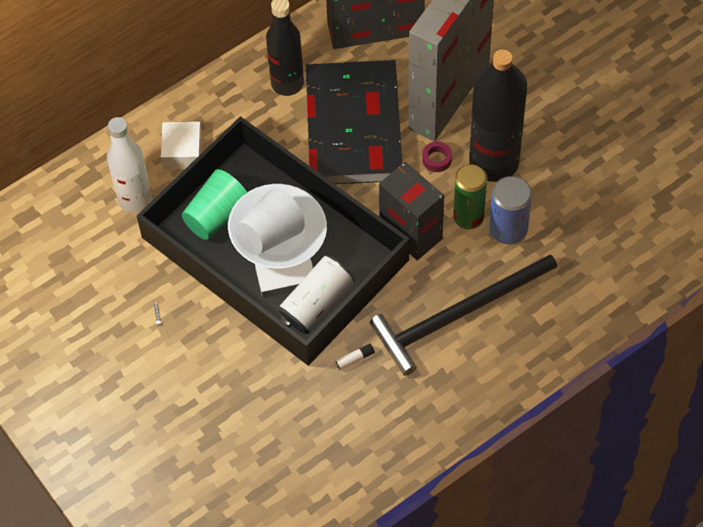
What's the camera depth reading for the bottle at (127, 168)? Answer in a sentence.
The distance from the camera to the bottle at (127, 168) is 3.12 metres.
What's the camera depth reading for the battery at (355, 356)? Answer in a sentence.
The distance from the camera to the battery at (355, 356) is 3.08 metres.
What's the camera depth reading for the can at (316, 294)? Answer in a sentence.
The distance from the camera to the can at (316, 294) is 3.06 metres.
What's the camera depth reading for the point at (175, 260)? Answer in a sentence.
The distance from the camera to the point at (175, 260) is 3.18 metres.
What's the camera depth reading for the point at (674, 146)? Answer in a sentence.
The distance from the camera to the point at (674, 146) is 3.28 metres.
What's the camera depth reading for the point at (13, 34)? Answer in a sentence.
The distance from the camera to the point at (13, 34) is 3.28 metres.
